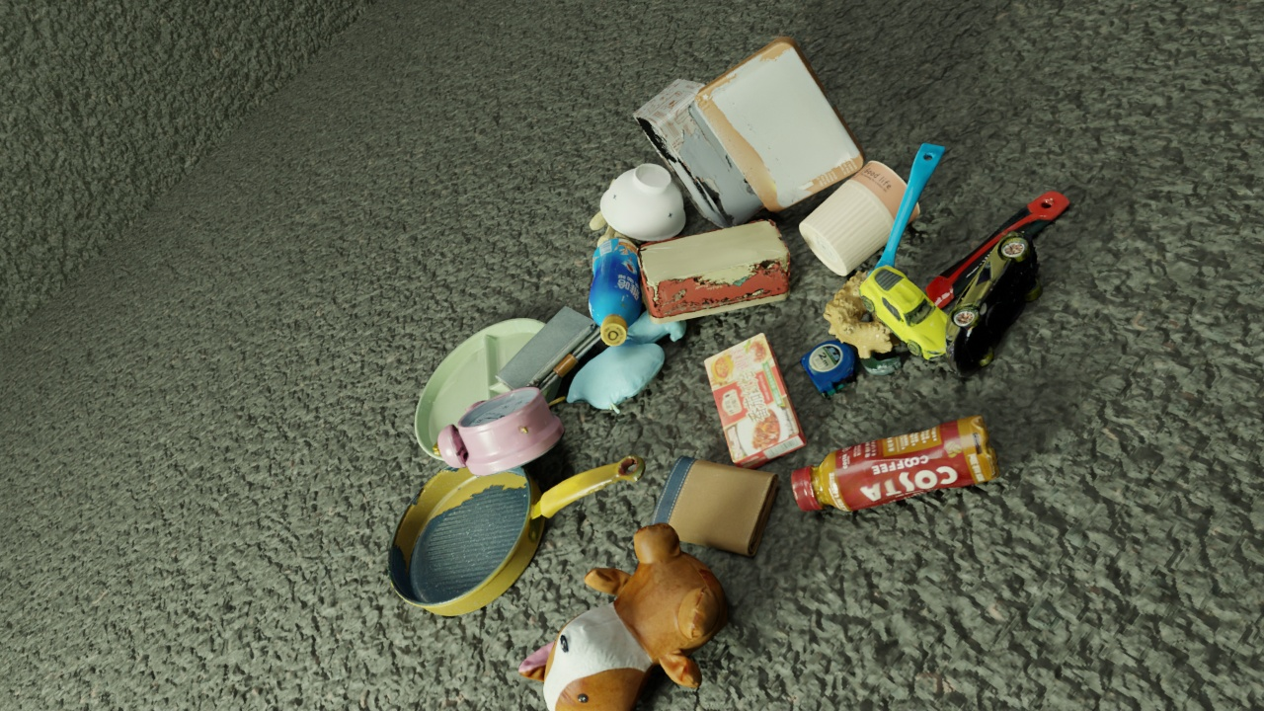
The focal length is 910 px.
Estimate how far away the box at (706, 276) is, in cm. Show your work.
Opposite edges: (641, 287), (789, 256)
Real span ≈ 17.5 cm
Span in pixels = √((789 − 641)² + (287 − 256)²) = 151 px
Distance = focal length × real span / span in pixels = 910 × 17.5 / 151 = 105.5 cm
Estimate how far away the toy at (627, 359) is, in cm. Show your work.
Opposite edges: (593, 407), (683, 321)
Real span ≈ 14.8 cm
Span in pixels = √((683 − 593)² + (407 − 321)²) = 124 px
Distance = focal length × real span / span in pixels = 910 × 14.8 / 124 = 108.6 cm
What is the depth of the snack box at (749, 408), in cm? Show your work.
Opposite edges: (728, 347), (770, 460)
Real span ≈ 12.7 cm
Span in pixels = √((770 − 728)² + (460 − 347)²) = 121 px
Distance = focal length × real span / span in pixels = 910 × 12.7 / 121 = 95.5 cm
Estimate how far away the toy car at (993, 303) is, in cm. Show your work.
Opposite edges: (1034, 245), (948, 364)
Real span ≈ 14.0 cm
Span in pixels = √((1034 − 948)² + (364 − 245)²) = 147 px
Distance = focal length × real span / span in pixels = 910 × 14.0 / 147 = 86.7 cm
